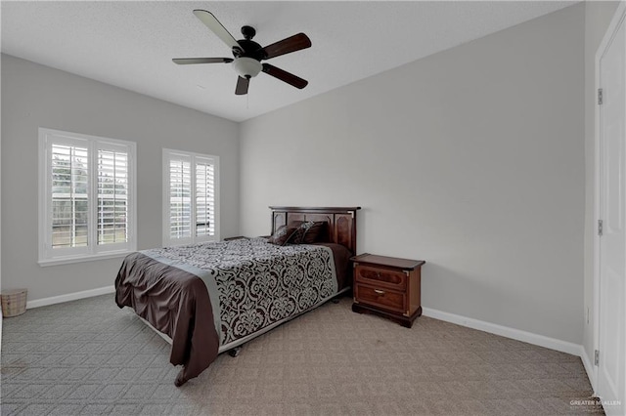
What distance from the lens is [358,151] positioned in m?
3.55

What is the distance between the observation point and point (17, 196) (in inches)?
120

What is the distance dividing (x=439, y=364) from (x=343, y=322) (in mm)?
998

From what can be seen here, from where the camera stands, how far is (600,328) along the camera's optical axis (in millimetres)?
1686

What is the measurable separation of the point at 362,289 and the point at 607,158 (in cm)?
224

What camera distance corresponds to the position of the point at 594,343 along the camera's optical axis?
70.1 inches

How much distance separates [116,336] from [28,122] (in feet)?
9.13

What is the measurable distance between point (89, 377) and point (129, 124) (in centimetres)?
341

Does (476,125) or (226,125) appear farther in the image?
(226,125)

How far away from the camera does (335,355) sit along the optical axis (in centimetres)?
219

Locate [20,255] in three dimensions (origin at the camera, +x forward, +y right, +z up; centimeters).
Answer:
(308, -345, -56)

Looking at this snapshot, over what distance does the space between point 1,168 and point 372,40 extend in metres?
4.33

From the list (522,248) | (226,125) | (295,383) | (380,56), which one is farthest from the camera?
(226,125)

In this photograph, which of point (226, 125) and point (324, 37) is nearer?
point (324, 37)

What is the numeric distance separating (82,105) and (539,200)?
5399 mm

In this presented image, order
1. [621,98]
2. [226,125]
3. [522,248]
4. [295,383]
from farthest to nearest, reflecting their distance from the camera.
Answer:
[226,125] → [522,248] → [295,383] → [621,98]

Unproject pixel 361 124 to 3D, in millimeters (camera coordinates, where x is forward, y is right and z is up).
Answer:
(3520, 651, 1125)

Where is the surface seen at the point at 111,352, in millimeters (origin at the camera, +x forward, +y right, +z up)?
(2244, -1733, -1238)

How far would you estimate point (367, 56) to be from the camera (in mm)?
2955

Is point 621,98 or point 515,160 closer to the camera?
point 621,98

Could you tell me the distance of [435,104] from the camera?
2.89 meters

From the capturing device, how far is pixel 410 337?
2.48m

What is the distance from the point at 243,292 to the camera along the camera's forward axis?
2.24m
